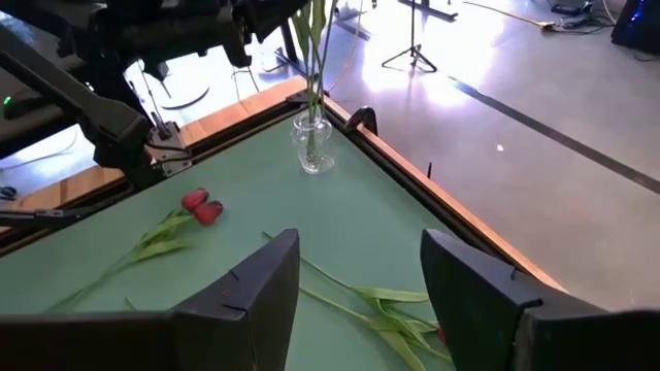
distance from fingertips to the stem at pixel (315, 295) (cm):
36.1
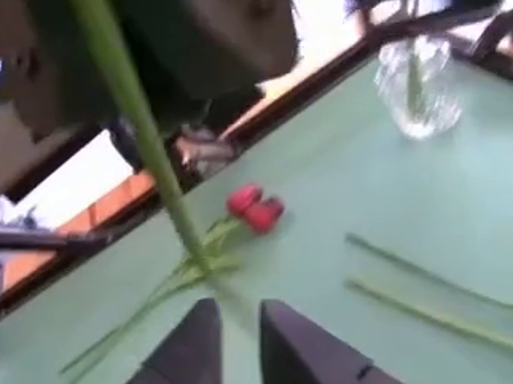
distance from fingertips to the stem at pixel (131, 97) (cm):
5.8
